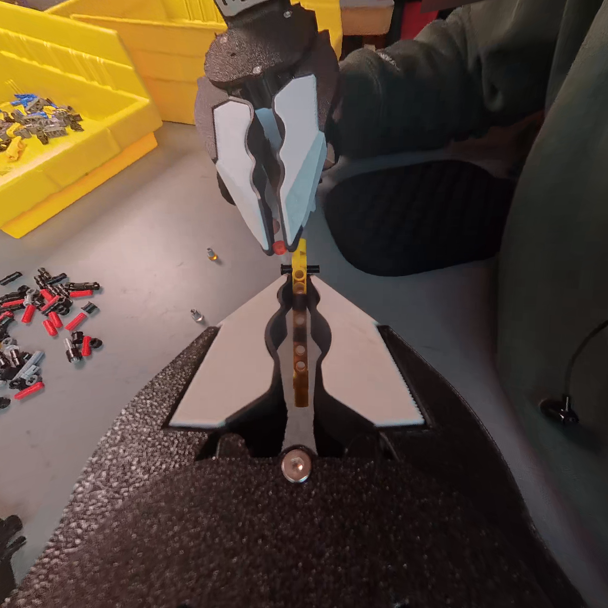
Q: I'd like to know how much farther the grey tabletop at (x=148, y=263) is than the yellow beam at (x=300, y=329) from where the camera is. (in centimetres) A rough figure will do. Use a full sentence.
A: The grey tabletop at (x=148, y=263) is farther from the camera than the yellow beam at (x=300, y=329) by 11 cm.
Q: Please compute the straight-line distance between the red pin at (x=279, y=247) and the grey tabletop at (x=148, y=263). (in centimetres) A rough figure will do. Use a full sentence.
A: Between the red pin at (x=279, y=247) and the grey tabletop at (x=148, y=263), the distance is 17 cm.
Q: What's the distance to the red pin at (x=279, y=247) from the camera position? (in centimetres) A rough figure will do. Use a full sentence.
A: The image puts the red pin at (x=279, y=247) at a depth of 14 cm.
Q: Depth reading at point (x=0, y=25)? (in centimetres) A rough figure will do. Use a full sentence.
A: From where the picture was taken, point (x=0, y=25) is about 31 cm away.
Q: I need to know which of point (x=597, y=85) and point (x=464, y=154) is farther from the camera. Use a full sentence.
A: Between point (x=597, y=85) and point (x=464, y=154), the greater distance from the camera belongs to point (x=464, y=154).
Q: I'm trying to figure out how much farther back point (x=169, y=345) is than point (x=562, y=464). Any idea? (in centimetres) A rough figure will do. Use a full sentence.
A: Subtracting the depth of point (x=562, y=464) from that of point (x=169, y=345) gives 5 cm.
